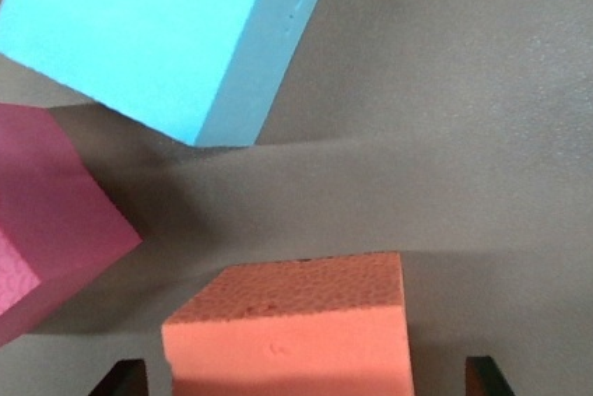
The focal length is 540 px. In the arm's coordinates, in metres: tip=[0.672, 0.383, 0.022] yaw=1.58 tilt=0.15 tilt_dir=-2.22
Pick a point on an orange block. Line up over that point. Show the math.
Orange block: at (291, 378)
Spot straight below the gripper: (307, 365)
Gap right in the picture ≈ 0.003 m
Gap up in the picture ≈ 0.012 m, ignoring height (the point only appears below the landing spot because of the viewpoint)
Picture right, in the arm's axes = (cos(yaw), sin(yaw)) = (cos(1.58), sin(1.58)) = (-0.009, 1.000)
Picture up, in the arm's axes = (-sin(yaw), cos(yaw)) = (-1.000, -0.009)
Move = gap right × picture right + gap up × picture up = 0.003 × (-0.009, 1.000) + 0.012 × (-1.000, -0.009) = (-0.012, 0.003) m
Goal = tip + move = (0.672, 0.383) + (-0.012, 0.003) = (0.660, 0.386) m
Distance to move = √((-0.012)² + 0.003²) = 0.012 m
Already lined up (within 0.02 m)? 0.012 < 0.02, so yes
